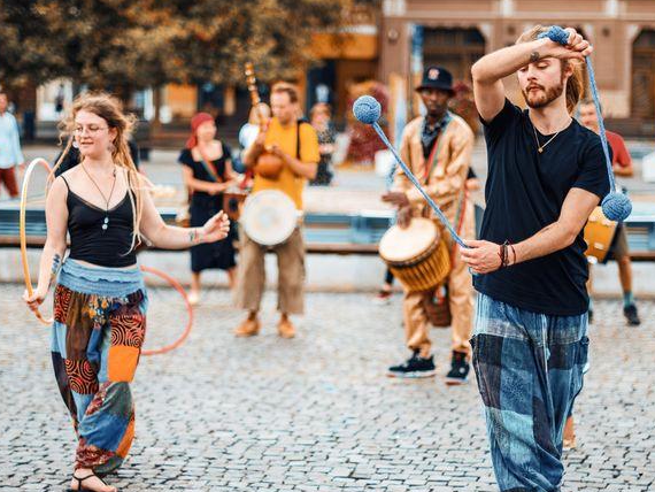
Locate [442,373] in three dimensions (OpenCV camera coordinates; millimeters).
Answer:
(795, 874, 9436)

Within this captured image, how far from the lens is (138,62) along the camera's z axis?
3599 centimetres

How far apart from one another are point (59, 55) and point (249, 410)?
28.9 m

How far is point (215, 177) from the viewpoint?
12305 mm

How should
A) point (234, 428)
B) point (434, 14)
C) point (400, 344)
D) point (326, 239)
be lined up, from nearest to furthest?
point (234, 428), point (400, 344), point (326, 239), point (434, 14)

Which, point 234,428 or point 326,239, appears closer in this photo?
point 234,428

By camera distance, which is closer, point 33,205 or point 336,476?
point 336,476

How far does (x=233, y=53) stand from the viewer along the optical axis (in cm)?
3822

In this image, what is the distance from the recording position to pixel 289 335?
10.9m

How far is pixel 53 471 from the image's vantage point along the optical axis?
22.2 feet

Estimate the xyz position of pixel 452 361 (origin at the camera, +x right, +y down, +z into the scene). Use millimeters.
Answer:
(830, 769, 9132)

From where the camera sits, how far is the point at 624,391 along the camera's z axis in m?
8.79

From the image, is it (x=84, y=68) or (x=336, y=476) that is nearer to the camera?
(x=336, y=476)

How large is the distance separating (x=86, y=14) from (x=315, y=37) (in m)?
13.3

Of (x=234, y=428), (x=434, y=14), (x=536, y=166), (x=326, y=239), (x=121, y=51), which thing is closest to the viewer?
(x=536, y=166)

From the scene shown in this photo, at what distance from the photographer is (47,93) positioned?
6565 centimetres

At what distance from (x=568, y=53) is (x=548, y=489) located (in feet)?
5.23

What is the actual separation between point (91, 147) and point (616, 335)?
5792 millimetres

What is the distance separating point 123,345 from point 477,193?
1150 cm

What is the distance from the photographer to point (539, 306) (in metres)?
5.00

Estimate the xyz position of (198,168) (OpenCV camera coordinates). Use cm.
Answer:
(-116, -70, 1231)

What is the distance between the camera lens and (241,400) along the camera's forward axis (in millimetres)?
8498

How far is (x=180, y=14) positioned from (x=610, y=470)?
110 feet
